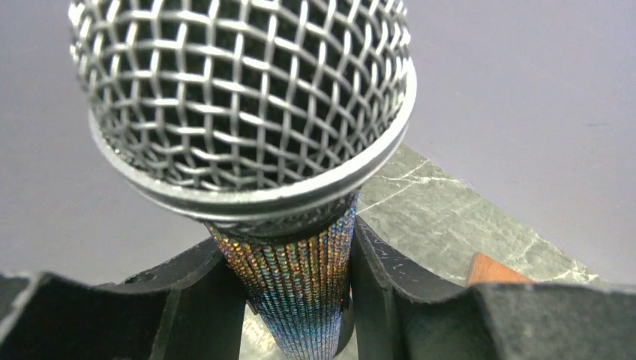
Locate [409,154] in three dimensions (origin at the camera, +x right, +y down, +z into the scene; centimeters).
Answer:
(17.7, -5.4, 62.4)

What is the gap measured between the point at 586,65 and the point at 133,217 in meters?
0.514

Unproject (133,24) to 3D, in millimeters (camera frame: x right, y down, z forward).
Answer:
(-28, -24, 49)

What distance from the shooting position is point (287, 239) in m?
0.079

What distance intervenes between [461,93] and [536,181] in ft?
0.602

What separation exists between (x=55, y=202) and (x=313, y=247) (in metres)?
0.224

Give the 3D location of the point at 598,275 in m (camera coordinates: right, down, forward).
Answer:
(0.468, 0.156, 0.533)

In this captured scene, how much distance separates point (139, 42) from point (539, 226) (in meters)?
0.655

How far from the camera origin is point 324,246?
0.089m

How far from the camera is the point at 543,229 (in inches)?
21.68

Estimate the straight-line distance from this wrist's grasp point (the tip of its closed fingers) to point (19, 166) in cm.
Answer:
17.4

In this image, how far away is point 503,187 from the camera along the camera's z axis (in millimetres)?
553

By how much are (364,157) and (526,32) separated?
1.454 feet

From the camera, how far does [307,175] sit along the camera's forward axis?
0.063 metres

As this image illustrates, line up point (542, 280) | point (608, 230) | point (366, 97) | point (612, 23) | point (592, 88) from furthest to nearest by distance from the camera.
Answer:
point (542, 280)
point (608, 230)
point (592, 88)
point (612, 23)
point (366, 97)

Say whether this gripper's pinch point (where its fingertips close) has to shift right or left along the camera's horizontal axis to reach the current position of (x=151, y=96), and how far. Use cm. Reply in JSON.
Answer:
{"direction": "left", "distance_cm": 2.1}

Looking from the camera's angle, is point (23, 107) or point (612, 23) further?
point (612, 23)

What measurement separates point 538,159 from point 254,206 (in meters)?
0.544

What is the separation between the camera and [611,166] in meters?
0.421

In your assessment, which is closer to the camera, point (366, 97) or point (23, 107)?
point (366, 97)

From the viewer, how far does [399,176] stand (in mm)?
595

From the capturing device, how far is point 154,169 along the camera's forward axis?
0.198 feet

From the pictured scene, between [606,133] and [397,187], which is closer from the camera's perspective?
[606,133]

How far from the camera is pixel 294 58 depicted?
0.173ft

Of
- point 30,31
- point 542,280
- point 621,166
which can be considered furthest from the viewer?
point 542,280

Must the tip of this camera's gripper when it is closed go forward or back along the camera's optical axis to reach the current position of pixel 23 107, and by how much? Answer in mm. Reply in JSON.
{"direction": "forward", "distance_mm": 21}

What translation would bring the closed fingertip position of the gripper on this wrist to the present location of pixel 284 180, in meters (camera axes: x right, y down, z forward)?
(0.000, -0.018, -0.087)
